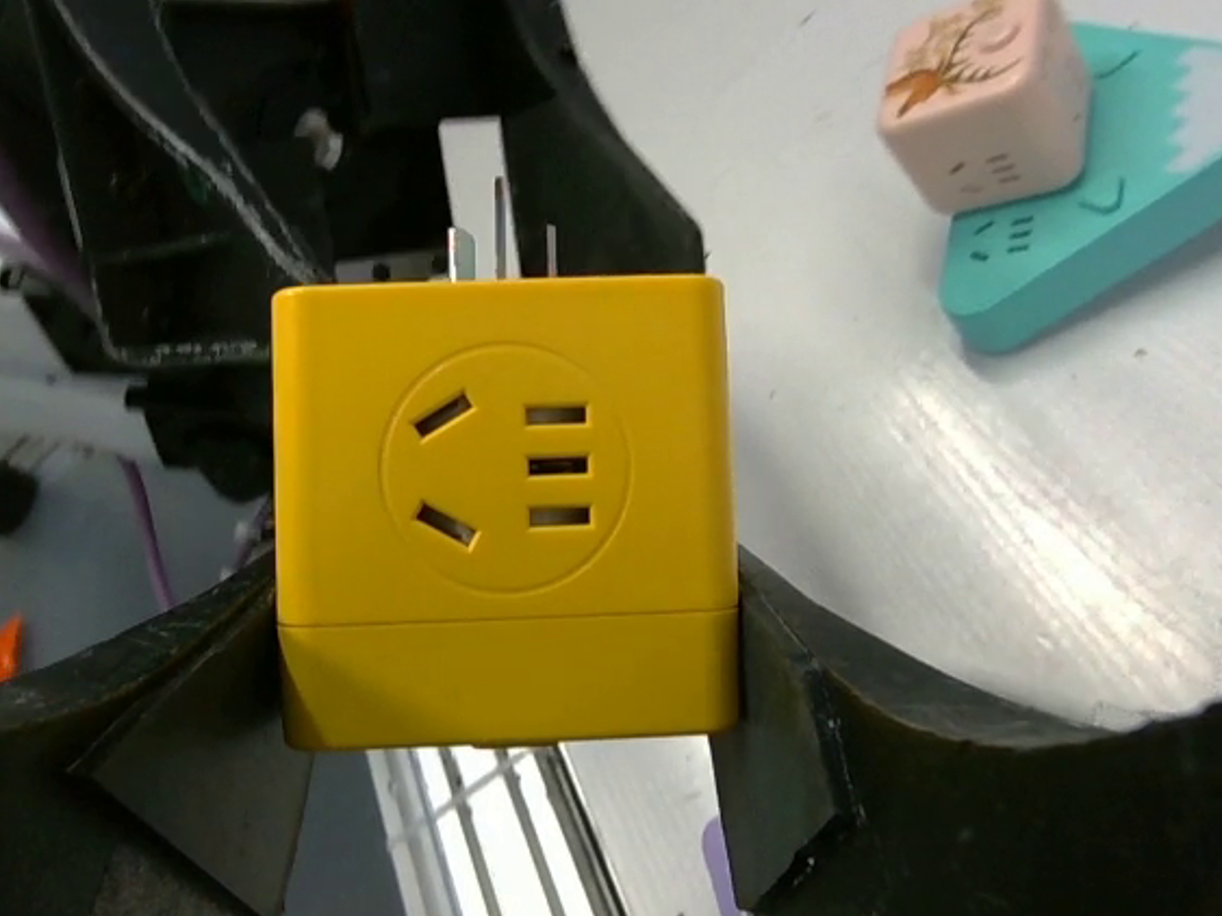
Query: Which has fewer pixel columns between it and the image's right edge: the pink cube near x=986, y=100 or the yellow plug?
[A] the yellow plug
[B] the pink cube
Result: [B] the pink cube
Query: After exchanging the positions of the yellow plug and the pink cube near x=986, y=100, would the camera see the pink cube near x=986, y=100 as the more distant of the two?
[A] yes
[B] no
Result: [B] no
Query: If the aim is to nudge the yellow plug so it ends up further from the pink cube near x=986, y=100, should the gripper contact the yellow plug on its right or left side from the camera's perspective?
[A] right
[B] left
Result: [A] right
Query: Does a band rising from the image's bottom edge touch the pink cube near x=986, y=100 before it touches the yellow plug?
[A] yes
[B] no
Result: [B] no
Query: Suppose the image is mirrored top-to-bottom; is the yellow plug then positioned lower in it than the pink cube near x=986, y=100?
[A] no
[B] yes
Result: [A] no
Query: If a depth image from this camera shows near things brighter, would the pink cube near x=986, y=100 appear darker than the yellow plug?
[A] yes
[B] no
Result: [A] yes
